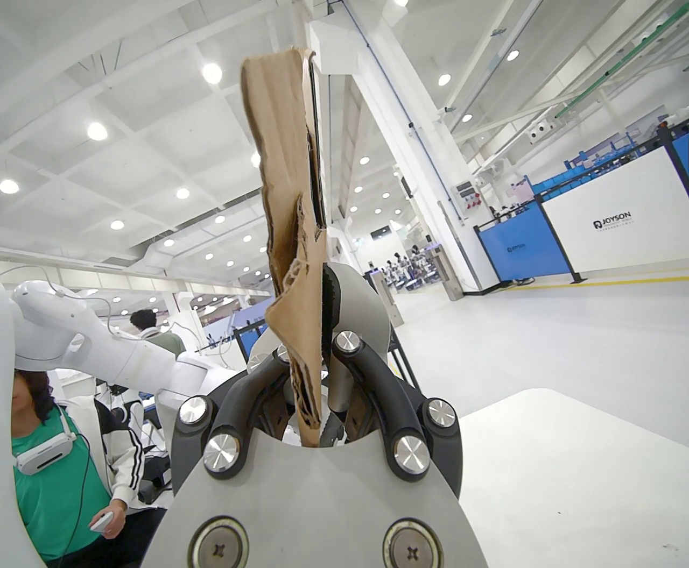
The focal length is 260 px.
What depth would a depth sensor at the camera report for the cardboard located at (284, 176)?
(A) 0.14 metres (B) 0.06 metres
B
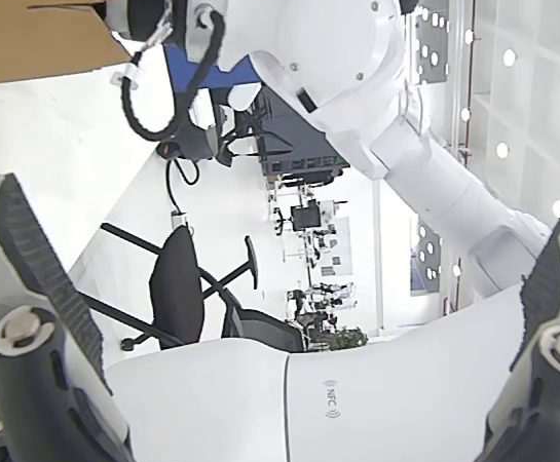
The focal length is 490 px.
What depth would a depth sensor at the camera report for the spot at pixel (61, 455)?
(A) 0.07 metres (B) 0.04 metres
A
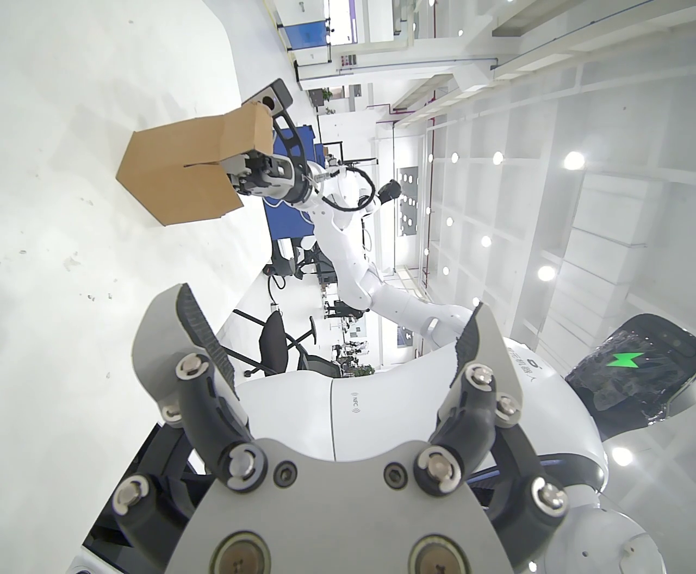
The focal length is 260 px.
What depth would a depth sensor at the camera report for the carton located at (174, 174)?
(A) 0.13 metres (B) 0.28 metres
B
